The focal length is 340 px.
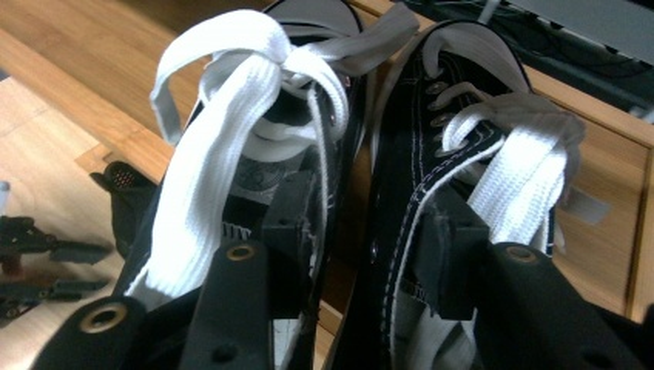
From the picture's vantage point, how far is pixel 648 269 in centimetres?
17.4

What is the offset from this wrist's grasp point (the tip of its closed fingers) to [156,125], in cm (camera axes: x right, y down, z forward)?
(-10.5, -4.0, 7.7)

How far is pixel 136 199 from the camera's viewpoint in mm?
240

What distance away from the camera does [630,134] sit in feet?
0.739

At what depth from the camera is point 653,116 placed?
4.421 feet

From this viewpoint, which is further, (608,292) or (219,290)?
(608,292)

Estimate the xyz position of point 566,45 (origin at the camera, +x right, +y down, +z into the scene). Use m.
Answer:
(1.163, -0.674, 1.609)

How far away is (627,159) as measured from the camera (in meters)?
0.216

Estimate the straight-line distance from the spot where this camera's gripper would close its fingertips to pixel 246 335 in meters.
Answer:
0.067

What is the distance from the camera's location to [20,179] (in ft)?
1.196

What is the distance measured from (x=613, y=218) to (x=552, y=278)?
179 mm

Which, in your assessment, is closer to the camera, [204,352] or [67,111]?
[204,352]

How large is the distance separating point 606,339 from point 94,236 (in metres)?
0.405

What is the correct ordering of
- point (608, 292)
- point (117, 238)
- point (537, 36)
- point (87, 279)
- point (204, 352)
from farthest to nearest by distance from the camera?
point (537, 36), point (87, 279), point (117, 238), point (608, 292), point (204, 352)

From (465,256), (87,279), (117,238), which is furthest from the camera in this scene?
(87,279)

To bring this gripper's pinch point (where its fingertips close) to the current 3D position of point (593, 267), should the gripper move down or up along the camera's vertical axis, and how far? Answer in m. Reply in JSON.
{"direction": "down", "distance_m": 0.037}

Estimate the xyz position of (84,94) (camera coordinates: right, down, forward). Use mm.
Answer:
(-142, -53, 194)

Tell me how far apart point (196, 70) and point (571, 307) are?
9.14 inches

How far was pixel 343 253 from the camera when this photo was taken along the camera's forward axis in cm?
16.3

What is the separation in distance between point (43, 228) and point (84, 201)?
4.3 cm

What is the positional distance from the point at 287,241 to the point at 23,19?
10.85 inches

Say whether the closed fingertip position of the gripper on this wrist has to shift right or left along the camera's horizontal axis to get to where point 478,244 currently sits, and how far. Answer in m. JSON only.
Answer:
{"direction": "right", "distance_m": 0.024}

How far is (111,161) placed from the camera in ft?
1.256

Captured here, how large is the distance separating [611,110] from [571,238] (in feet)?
0.386

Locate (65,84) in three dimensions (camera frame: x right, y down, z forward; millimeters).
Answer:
(-155, -60, 197)

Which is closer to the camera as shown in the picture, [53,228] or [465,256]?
[465,256]

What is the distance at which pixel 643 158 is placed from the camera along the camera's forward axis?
217 mm
